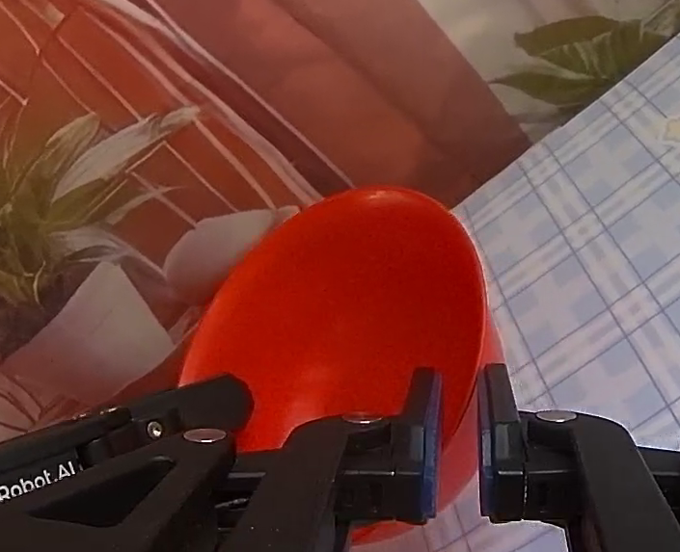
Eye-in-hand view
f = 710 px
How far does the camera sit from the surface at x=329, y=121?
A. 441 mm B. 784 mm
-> A
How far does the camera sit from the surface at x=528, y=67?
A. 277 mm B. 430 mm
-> B
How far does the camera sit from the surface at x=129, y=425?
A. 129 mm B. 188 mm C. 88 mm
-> B
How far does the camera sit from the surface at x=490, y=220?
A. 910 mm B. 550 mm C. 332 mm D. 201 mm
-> C
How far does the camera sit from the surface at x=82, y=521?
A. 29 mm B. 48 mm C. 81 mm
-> C
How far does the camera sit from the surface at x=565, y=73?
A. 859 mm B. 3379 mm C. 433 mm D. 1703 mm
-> C
